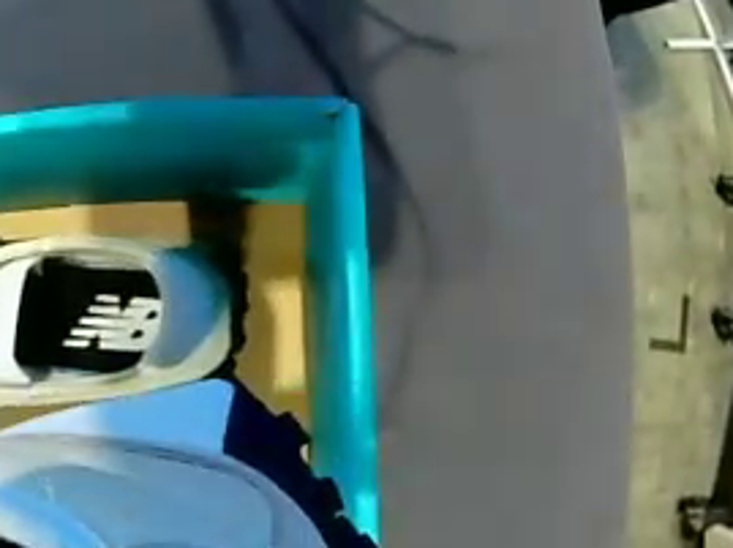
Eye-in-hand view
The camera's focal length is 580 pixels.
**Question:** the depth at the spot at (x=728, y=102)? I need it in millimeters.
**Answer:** 1426

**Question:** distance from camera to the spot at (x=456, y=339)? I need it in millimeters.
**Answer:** 367

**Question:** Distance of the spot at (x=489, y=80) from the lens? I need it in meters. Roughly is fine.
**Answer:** 0.39

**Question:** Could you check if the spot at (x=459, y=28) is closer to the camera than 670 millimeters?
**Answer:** yes

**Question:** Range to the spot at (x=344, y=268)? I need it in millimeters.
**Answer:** 216

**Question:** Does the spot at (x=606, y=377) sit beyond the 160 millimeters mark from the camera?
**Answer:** yes

